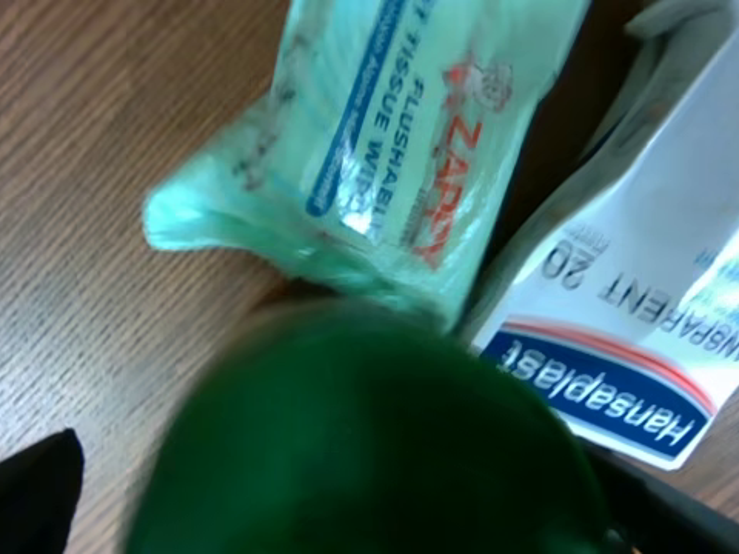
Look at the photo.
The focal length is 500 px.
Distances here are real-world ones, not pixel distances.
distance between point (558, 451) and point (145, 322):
11.5 cm
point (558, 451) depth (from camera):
8.2 cm
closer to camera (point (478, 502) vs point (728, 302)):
point (478, 502)
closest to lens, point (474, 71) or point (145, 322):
point (474, 71)
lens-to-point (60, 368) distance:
14.3 cm
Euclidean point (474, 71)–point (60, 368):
14.2 cm
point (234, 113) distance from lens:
13.2 cm
